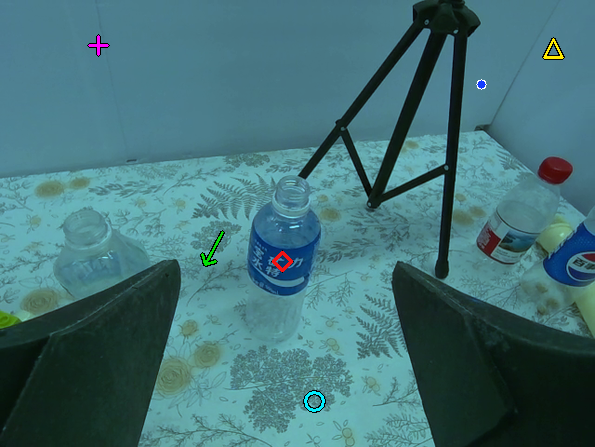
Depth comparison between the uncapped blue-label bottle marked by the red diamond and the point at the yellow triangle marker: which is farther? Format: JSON {"value": "point at the yellow triangle marker"}
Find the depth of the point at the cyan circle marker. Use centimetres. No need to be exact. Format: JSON {"value_cm": 38}
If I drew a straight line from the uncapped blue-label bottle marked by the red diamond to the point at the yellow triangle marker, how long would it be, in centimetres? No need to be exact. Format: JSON {"value_cm": 74}
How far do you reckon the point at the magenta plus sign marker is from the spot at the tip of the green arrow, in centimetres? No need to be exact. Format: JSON {"value_cm": 32}
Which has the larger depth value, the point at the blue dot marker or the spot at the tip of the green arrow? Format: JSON {"value": "point at the blue dot marker"}
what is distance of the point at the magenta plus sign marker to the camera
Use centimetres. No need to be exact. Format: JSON {"value_cm": 48}
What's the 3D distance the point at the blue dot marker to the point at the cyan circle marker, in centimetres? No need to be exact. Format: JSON {"value_cm": 72}
